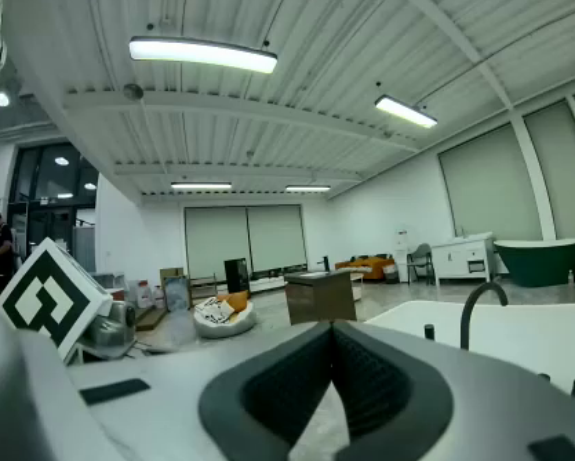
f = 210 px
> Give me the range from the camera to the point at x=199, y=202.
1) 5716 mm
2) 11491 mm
1)
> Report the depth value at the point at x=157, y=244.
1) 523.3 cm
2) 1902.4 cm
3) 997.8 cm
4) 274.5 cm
1)
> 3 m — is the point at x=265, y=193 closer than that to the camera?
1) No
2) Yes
1)
